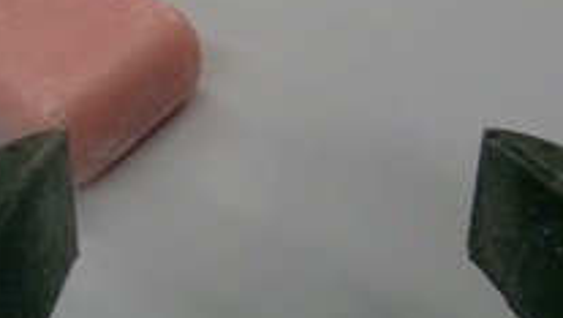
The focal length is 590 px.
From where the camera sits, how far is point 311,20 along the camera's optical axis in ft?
0.622

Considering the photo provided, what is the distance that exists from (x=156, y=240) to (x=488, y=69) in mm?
104

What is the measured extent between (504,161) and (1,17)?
0.131 metres

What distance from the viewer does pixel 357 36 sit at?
0.602 feet

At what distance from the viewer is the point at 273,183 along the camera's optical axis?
5.89 inches

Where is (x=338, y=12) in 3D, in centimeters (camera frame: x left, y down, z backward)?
(-1.8, -4.7, -19.2)

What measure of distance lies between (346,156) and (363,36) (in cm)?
4.8

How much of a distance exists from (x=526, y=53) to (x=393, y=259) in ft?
0.265

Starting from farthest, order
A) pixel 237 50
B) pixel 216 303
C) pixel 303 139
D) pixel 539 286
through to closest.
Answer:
pixel 237 50, pixel 303 139, pixel 216 303, pixel 539 286

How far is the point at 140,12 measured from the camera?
150mm

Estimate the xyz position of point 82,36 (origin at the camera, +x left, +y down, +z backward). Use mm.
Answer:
(51, -31, -145)

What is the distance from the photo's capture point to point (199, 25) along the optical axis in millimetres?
191

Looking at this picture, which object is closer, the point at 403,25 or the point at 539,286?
the point at 539,286

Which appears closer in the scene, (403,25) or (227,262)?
(227,262)

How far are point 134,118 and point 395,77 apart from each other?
7.5cm

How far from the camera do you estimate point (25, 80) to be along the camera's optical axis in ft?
0.448

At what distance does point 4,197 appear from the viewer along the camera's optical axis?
0.072 m

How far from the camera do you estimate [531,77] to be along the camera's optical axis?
17.0 cm

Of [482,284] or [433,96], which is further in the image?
[433,96]

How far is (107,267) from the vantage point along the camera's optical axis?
5.34 inches

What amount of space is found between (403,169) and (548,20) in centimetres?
7.5

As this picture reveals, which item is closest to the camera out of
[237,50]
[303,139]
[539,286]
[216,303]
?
[539,286]

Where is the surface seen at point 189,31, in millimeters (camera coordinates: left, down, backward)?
(25, -34, -154)
